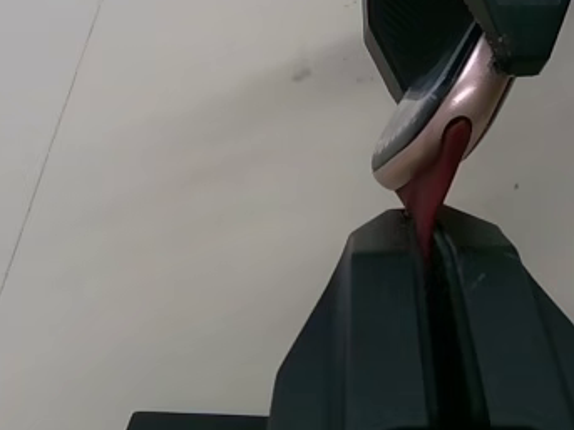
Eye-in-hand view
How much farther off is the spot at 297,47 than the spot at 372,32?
0.215 m.
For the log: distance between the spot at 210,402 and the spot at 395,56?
0.144 m.
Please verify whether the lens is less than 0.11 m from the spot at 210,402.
No.
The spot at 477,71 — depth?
0.083 m.
